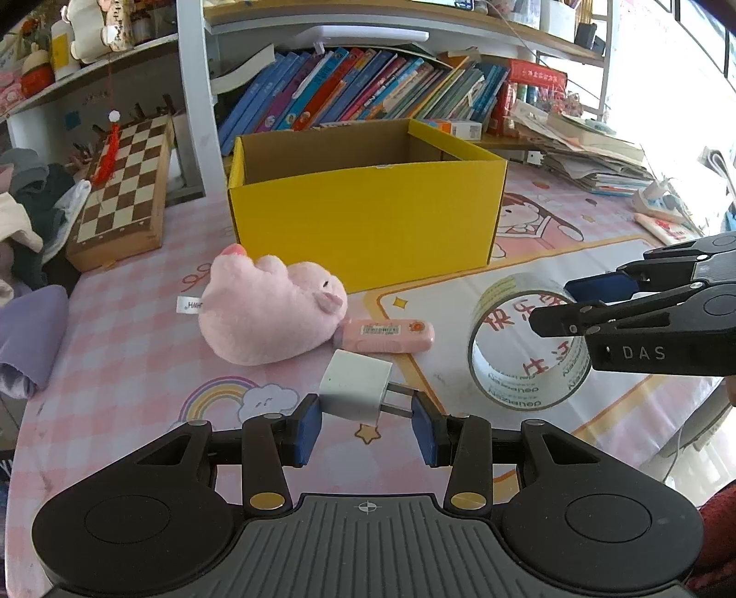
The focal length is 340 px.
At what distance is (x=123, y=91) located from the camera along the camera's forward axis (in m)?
0.511

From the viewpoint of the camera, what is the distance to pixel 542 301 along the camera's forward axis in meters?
0.307

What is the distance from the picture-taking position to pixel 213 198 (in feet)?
1.645

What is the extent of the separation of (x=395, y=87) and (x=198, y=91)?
375 millimetres

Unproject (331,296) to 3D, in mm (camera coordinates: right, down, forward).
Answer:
(-26, -15, 236)

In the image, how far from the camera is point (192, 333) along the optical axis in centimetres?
27.5

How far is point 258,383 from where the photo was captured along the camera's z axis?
0.238 m

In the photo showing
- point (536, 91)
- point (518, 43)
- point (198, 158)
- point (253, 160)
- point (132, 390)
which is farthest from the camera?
point (536, 91)

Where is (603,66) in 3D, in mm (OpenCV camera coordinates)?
(598, -642, 542)

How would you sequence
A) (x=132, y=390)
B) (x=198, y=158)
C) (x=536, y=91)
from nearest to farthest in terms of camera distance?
(x=132, y=390) → (x=198, y=158) → (x=536, y=91)

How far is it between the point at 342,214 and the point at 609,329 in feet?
0.660

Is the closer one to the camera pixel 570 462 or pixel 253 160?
pixel 570 462

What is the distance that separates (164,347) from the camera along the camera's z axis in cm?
26.2

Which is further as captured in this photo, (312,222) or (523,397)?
(312,222)

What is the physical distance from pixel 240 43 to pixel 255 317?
73.0 centimetres

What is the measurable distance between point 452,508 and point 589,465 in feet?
0.117

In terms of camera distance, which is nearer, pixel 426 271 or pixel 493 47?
pixel 426 271

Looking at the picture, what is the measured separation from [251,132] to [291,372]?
1.674 ft

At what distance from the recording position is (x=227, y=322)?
0.670ft

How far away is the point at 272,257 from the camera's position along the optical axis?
23.4cm

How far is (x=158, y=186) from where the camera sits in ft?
1.285

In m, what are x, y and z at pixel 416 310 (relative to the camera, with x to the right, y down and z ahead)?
(0.040, -0.006, 0.296)

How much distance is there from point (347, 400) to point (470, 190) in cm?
22.1
